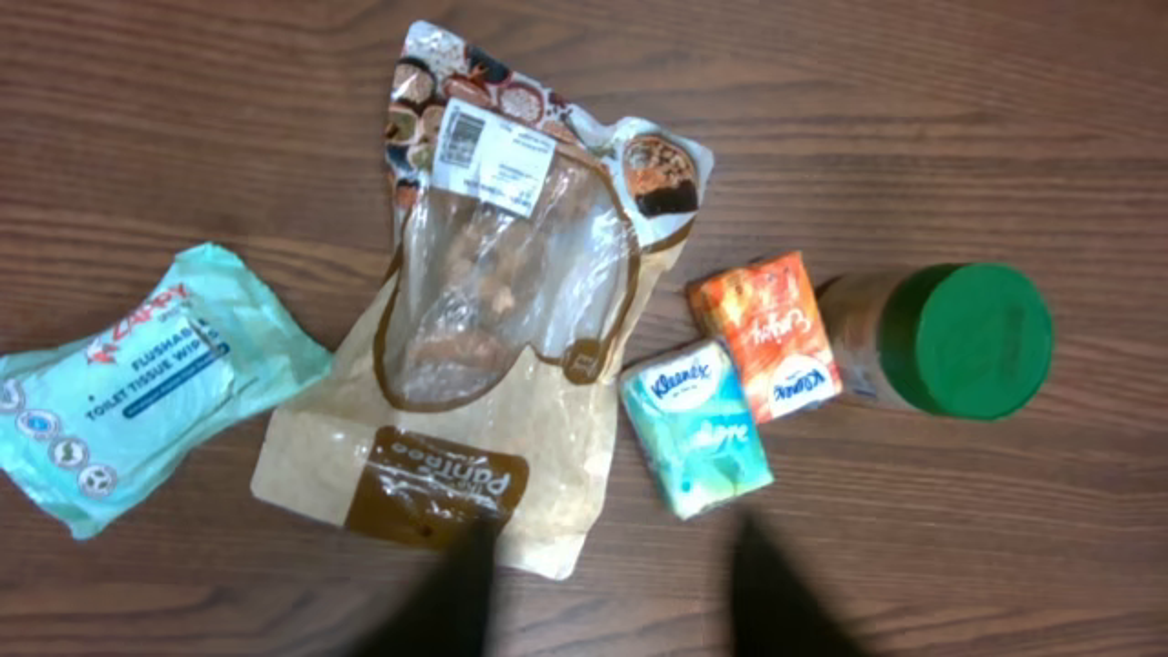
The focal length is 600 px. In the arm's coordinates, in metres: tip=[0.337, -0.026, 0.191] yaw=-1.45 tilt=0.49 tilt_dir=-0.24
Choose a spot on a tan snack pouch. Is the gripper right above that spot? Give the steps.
Tan snack pouch: at (473, 347)
Where the gripper would land: (511, 402)
Offset right in the image ≈ -0.017 m
Offset up in the image ≈ 0.025 m
Image right, in the arm's axes = (cos(yaw), sin(yaw)) = (cos(-1.45), sin(-1.45)) = (0.121, -0.993)
Image up, in the arm's axes = (-sin(yaw), cos(yaw)) = (0.993, 0.121)
Move = offset right * image right + offset up * image up = -0.017 * (0.121, -0.993) + 0.025 * (0.993, 0.121) = (0.023, 0.020) m
Goal = tip + move = (0.337, -0.026) + (0.023, 0.020) = (0.360, -0.006) m
Distance to move = sqrt(0.023^2 + 0.020^2) = 0.030 m
Lined up (within 0.02 m)? 0.030 >= 0.02, so no
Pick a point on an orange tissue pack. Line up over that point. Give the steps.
Orange tissue pack: at (776, 336)
Where the gripper would land: (511, 402)
Offset right in the image ≈ 0.127 m
Offset up in the image ≈ 0.032 m
Image right, in the arm's axes = (cos(yaw), sin(yaw)) = (cos(-1.45), sin(-1.45)) = (0.121, -0.993)
Image up, in the arm's axes = (-sin(yaw), cos(yaw)) = (0.993, 0.121)
Move = offset right * image right + offset up * image up = 0.127 * (0.121, -0.993) + 0.032 * (0.993, 0.121) = (0.047, -0.122) m
Goal = tip + move = (0.337, -0.026) + (0.047, -0.122) = (0.384, -0.148) m
Distance to move = sqrt(0.047^2 + (-0.122)^2) = 0.131 m
Lined up before the move (within 0.02 m)? 0.131 >= 0.02, so no
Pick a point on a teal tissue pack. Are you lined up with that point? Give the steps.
Teal tissue pack: at (694, 429)
Where the gripper would land: (511, 402)
Offset right in the image ≈ 0.085 m
Offset up in the image ≈ -0.012 m
Image right, in the arm's axes = (cos(yaw), sin(yaw)) = (cos(-1.45), sin(-1.45)) = (0.121, -0.993)
Image up, in the arm's axes = (-sin(yaw), cos(yaw)) = (0.993, 0.121)
Move = offset right * image right + offset up * image up = 0.085 * (0.121, -0.993) + (-0.012) * (0.993, 0.121) = (-0.002, -0.086) m
Goal = tip + move = (0.337, -0.026) + (-0.002, -0.086) = (0.335, -0.112) m
Distance to move = sqrt((-0.002)^2 + (-0.086)^2) = 0.086 m
Lined up (within 0.02 m)? 0.086 >= 0.02, so no
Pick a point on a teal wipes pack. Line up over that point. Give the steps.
Teal wipes pack: at (135, 382)
Where the gripper would land: (511, 402)
Offset right in the image ≈ -0.150 m
Offset up in the image ≈ 0.010 m
Image right, in the arm's axes = (cos(yaw), sin(yaw)) = (cos(-1.45), sin(-1.45)) = (0.121, -0.993)
Image up, in the arm's axes = (-sin(yaw), cos(yaw)) = (0.993, 0.121)
Move = offset right * image right + offset up * image up = -0.150 * (0.121, -0.993) + 0.010 * (0.993, 0.121) = (-0.008, 0.150) m
Goal = tip + move = (0.337, -0.026) + (-0.008, 0.150) = (0.329, 0.124) m
Distance to move = sqrt((-0.008)^2 + 0.150^2) = 0.150 m
Lined up before the move (within 0.02 m)? 0.150 >= 0.02, so no
